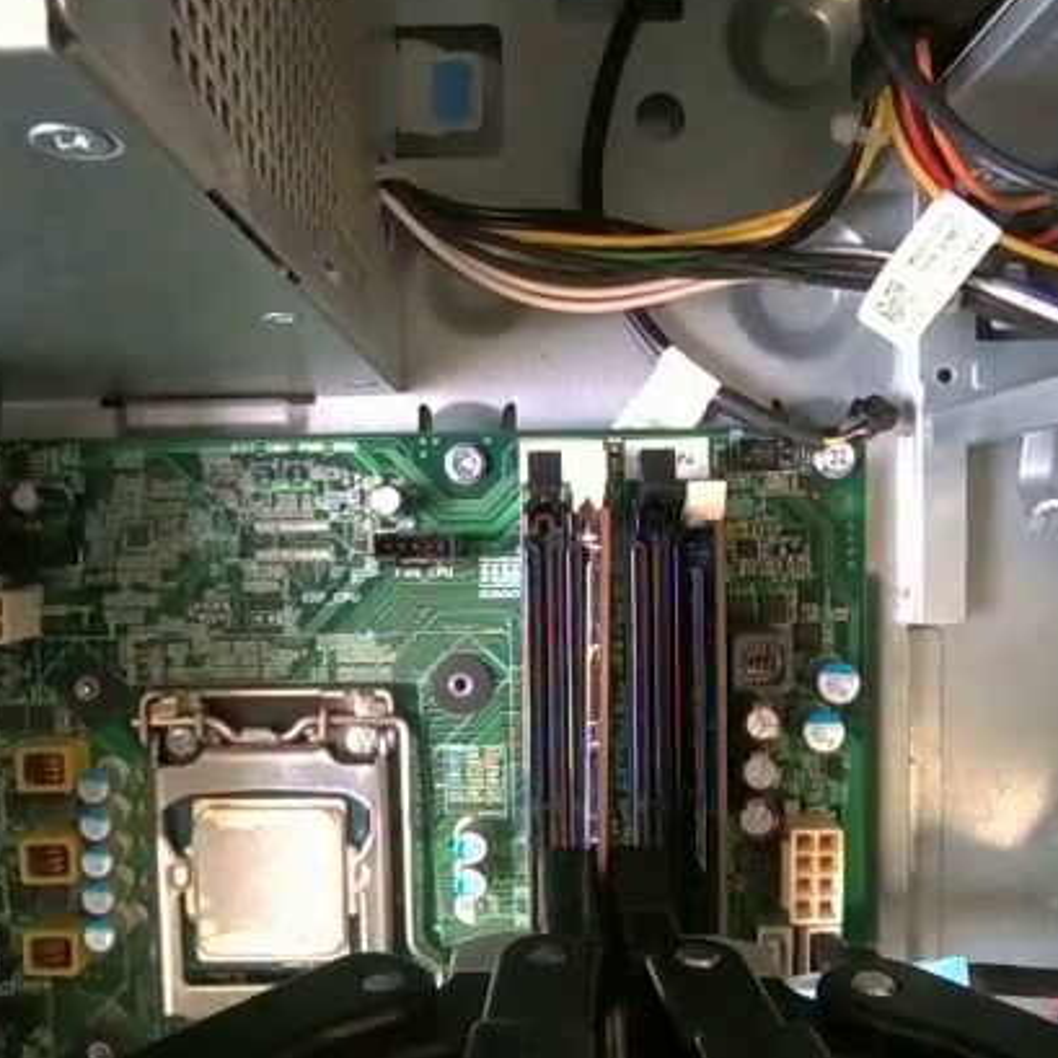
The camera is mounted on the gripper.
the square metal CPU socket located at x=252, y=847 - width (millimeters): 31
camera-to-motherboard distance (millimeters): 203
